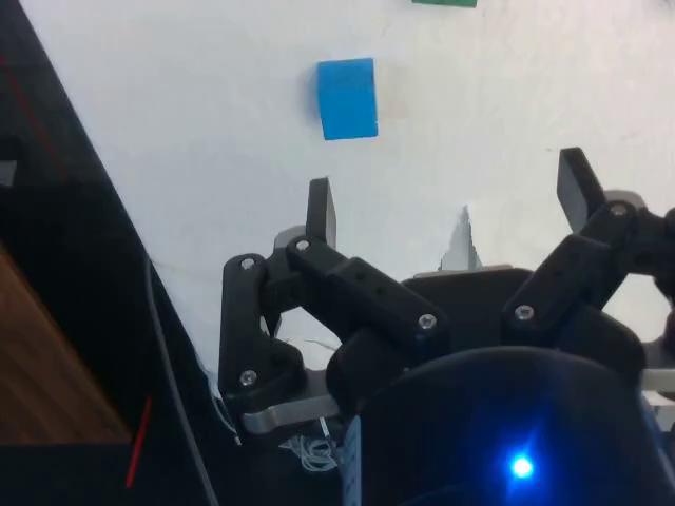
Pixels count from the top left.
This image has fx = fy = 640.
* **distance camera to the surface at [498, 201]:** 685 mm
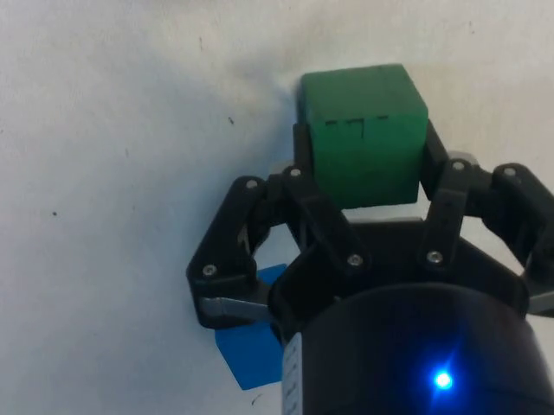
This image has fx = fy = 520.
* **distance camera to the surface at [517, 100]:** 279 mm
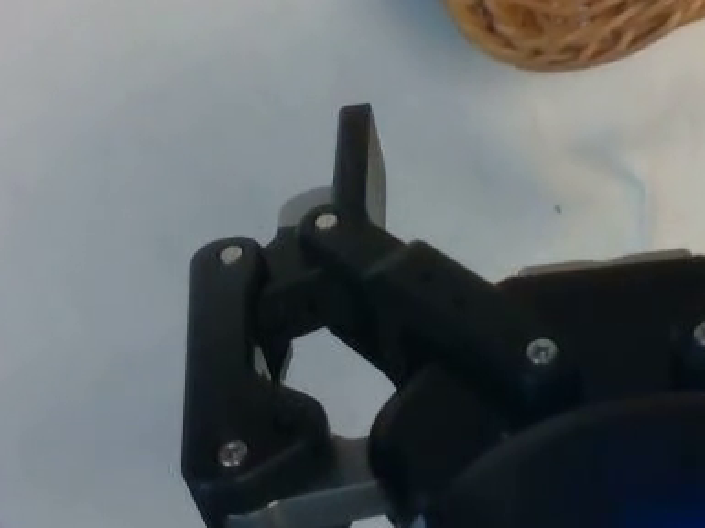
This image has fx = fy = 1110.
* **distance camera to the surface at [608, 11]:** 316 mm
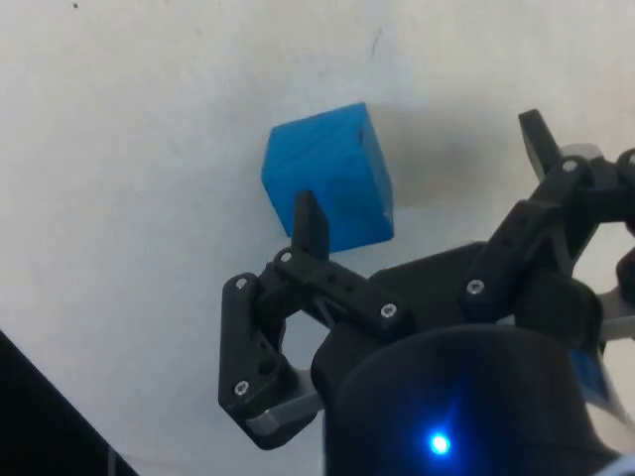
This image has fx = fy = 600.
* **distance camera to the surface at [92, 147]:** 318 mm
